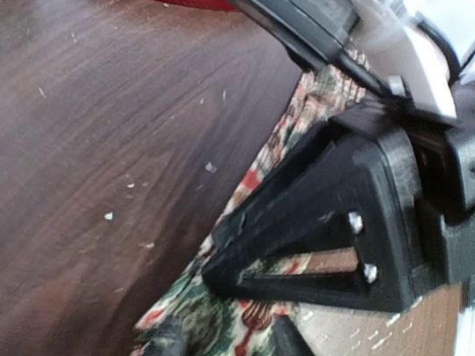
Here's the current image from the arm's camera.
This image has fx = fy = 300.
Measured from the fingertips in the gripper frame, the patterned fabric at <229, 332> lies 0.1 centimeters to the right, 3.2 centimeters down and 2.0 centimeters forward.
